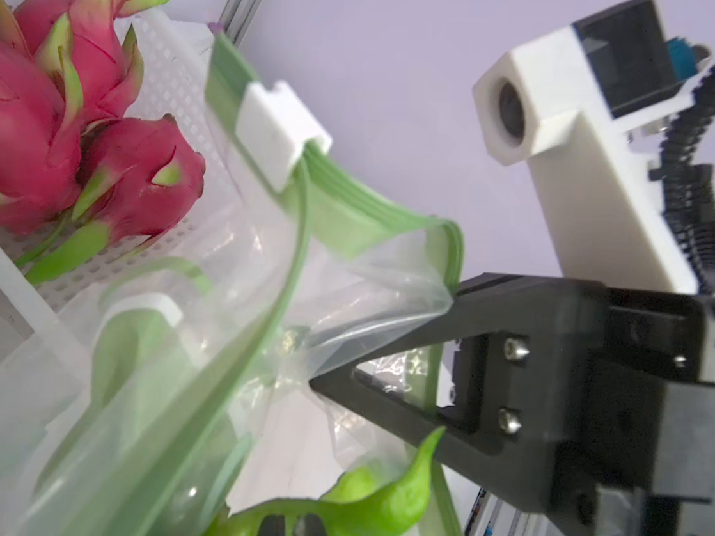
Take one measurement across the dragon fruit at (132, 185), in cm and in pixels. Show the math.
True size ~ 14.2 cm
Edges: (67, 272), (177, 127)
Size in pixels = sqrt((177 - 67)**2 + (272 - 127)**2) = 182 px
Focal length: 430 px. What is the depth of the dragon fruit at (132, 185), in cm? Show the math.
Depth = focal length * true size / size in pixels = 430 * 14.2 / 182 = 33.5 cm
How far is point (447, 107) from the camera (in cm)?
54.7
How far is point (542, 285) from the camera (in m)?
0.128
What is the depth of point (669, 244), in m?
0.126
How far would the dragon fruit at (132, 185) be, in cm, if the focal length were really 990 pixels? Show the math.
Depth = focal length * true size / size in pixels = 990 * 14.2 / 182 = 77.2 cm
